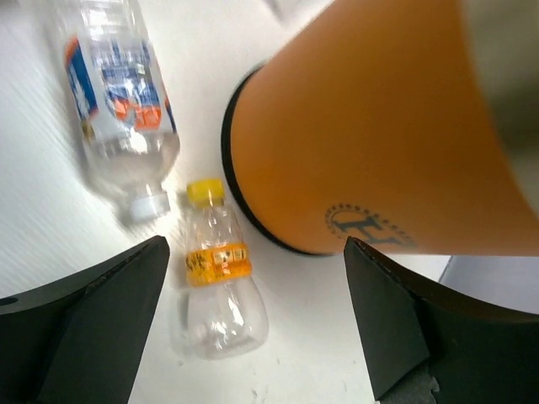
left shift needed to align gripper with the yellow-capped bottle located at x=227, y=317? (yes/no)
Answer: Yes
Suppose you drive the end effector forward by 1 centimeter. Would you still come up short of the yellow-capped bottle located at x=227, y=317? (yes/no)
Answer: Yes
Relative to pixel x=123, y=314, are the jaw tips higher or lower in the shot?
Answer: Higher
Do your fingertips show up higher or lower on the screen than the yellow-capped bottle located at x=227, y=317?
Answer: Higher
